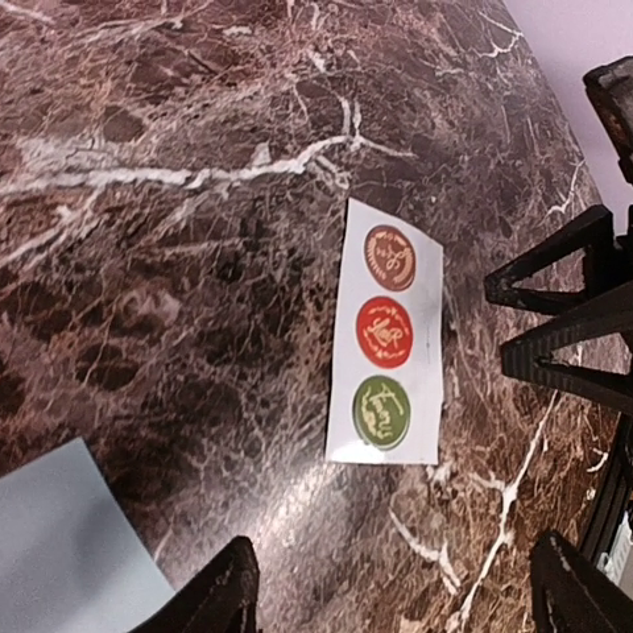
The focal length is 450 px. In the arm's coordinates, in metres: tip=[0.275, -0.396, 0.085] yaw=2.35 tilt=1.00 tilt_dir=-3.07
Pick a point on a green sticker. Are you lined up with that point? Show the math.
Green sticker: at (380, 401)
Spot straight below the gripper: (249, 517)
Gap right in the image: about 0.061 m
Gap up in the image: about 0.045 m
Image right, in the arm's axes = (cos(yaw), sin(yaw)) = (cos(2.35), sin(2.35)) = (-0.703, 0.711)
Image up, in the arm's axes = (-sin(yaw), cos(yaw)) = (-0.711, -0.703)
Move = gap right * image right + gap up * image up = 0.061 * (-0.703, 0.711) + 0.045 * (-0.711, -0.703) = (-0.075, 0.012) m
Goal = tip + move = (0.275, -0.396) + (-0.075, 0.012) = (0.200, -0.384) m
Length of the move = sqrt((-0.075)^2 + 0.012^2) = 0.076 m
Lined up (within 0.02 m)? 0.076 >= 0.02, so no
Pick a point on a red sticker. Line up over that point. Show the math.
Red sticker: at (384, 326)
Spot straight below the gripper: (249, 517)
Gap right in the image: about 0.064 m
Gap up in the image: about 0.079 m
Image right, in the arm's axes = (cos(yaw), sin(yaw)) = (cos(2.35), sin(2.35)) = (-0.703, 0.711)
Image up, in the arm's axes = (-sin(yaw), cos(yaw)) = (-0.711, -0.703)
Move = gap right * image right + gap up * image up = 0.064 * (-0.703, 0.711) + 0.079 * (-0.711, -0.703) = (-0.101, -0.010) m
Goal = tip + move = (0.275, -0.396) + (-0.101, -0.010) = (0.174, -0.406) m
Length of the move = sqrt((-0.101)^2 + (-0.010)^2) = 0.101 m
Lined up to begin with (within 0.02 m)? 0.101 >= 0.02, so no
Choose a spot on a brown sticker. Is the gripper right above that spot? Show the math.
Brown sticker: at (389, 251)
Spot straight below the gripper: (249, 517)
Gap right in the image: about 0.067 m
Gap up in the image: about 0.116 m
Image right, in the arm's axes = (cos(yaw), sin(yaw)) = (cos(2.35), sin(2.35)) = (-0.703, 0.711)
Image up, in the arm's axes = (-sin(yaw), cos(yaw)) = (-0.711, -0.703)
Move = gap right * image right + gap up * image up = 0.067 * (-0.703, 0.711) + 0.116 * (-0.711, -0.703) = (-0.130, -0.034) m
Goal = tip + move = (0.275, -0.396) + (-0.130, -0.034) = (0.145, -0.430) m
Length of the move = sqrt((-0.130)^2 + (-0.034)^2) = 0.134 m
Lined up (within 0.02 m)? 0.134 >= 0.02, so no
